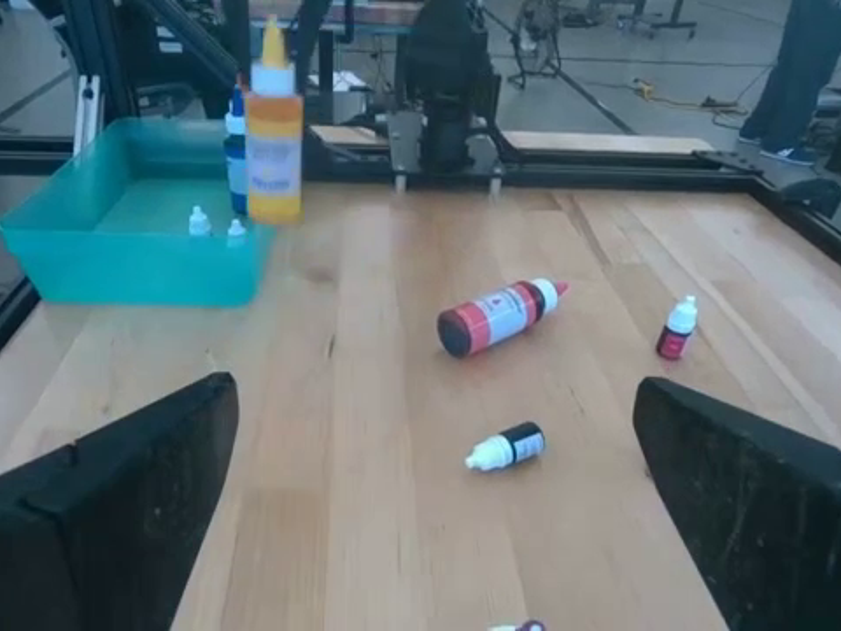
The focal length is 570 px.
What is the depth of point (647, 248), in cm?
55.5
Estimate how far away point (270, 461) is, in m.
0.33
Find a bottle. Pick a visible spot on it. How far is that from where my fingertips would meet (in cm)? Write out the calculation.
Where the fingertips would meet: at (440, 407), depth: about 10.9 cm
Bottle: at (496, 316), depth: about 40.2 cm
Ahead = object depth - fingertip depth = 40.2 - 10.9 = 29.3 cm
Right of the fingertips: about 6.8 cm
Down from the fingertips: about -1.5 cm
Straight-line distance = sqrt(ahead^2 + right^2 + down^2) = sqrt(29.3^2 + 6.8^2 + (-1.5)^2) = 30.1 cm
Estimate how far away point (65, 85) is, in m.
3.40
